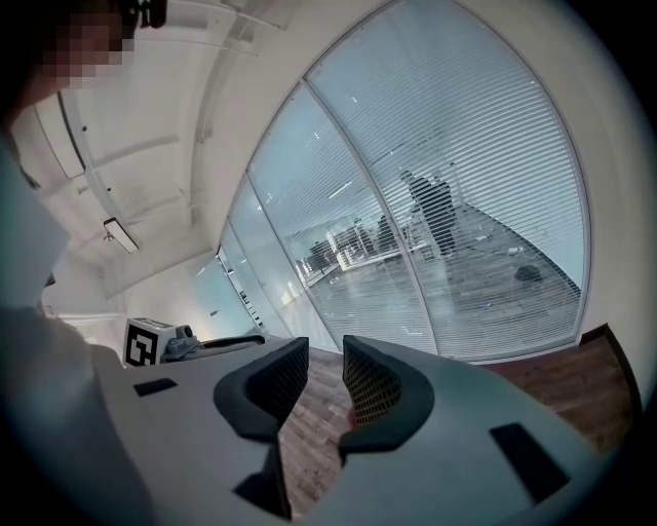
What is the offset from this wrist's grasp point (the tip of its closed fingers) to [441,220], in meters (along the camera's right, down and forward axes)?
(0.625, -0.270, 0.596)

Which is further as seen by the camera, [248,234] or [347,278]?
[248,234]

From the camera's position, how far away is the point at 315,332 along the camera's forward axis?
1947mm

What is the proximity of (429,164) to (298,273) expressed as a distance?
1.462 metres

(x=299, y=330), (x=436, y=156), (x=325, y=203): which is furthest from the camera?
(x=299, y=330)

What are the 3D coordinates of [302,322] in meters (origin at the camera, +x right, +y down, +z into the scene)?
(-0.327, 0.847, 2.063)

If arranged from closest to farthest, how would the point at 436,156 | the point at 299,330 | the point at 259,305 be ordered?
1. the point at 436,156
2. the point at 299,330
3. the point at 259,305

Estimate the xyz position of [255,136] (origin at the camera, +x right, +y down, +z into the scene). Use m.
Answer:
(-0.709, -1.254, 1.230)

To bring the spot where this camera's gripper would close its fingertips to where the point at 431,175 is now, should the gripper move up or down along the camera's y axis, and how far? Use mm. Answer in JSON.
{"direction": "up", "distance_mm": 495}

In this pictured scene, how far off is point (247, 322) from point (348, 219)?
424.0cm

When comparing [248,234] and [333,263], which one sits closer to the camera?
[333,263]

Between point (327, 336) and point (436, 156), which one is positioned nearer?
point (436, 156)

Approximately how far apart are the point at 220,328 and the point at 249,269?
2362 millimetres

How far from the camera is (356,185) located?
2.981ft

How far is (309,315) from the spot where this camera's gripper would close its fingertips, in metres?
1.874

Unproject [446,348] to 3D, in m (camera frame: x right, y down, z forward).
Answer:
(0.906, 0.662, 0.908)

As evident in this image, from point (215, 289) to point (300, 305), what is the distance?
3.191 m

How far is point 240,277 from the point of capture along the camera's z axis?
3.092 m

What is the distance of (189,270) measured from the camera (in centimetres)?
331.3

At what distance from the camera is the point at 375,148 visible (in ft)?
2.477

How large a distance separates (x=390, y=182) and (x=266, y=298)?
8.210ft

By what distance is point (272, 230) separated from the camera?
5.412ft

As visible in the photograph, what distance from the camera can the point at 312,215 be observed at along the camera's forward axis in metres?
1.223

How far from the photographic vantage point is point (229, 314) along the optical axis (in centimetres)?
369.9

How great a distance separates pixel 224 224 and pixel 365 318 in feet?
9.406

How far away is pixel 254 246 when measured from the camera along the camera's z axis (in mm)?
2086

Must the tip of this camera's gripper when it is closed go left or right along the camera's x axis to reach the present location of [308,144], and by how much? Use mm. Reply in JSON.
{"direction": "left", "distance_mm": 120}
